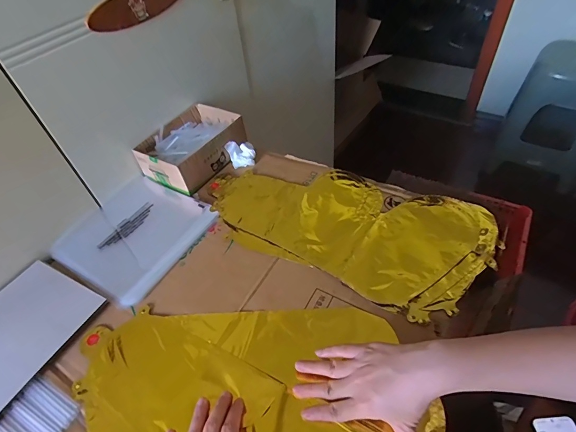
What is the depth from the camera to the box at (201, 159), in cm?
69.5
